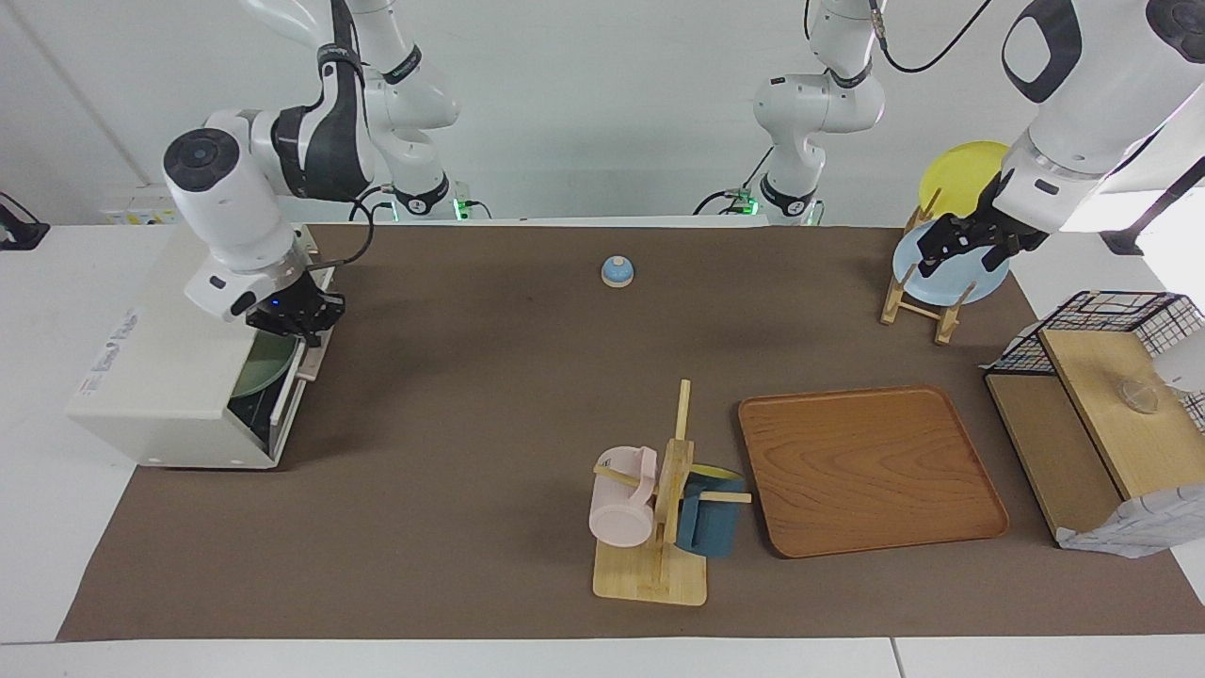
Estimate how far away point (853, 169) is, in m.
1.922
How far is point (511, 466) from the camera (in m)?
0.927
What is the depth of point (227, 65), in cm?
155.0
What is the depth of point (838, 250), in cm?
120.9
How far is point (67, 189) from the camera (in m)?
1.836
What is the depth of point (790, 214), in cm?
132.1
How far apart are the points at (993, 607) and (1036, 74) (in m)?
0.697
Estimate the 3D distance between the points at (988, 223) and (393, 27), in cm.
95.0
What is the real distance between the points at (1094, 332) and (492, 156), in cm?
156.1
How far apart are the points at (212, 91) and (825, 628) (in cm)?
194.0
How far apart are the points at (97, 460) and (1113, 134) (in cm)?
137.3
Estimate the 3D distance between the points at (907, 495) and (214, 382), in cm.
101.6
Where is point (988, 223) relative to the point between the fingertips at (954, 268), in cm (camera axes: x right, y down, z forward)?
-2.9, -3.8, -11.3
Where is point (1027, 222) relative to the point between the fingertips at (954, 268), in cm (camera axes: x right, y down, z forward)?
-4.7, -2.2, -19.8
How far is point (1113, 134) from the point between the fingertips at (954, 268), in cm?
26.8
